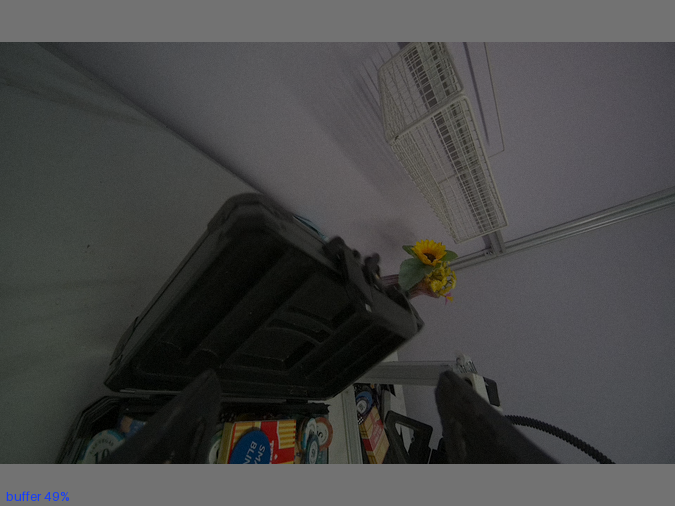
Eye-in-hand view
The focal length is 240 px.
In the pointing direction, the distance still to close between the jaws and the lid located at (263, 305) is 9 centimetres.
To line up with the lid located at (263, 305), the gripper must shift left.
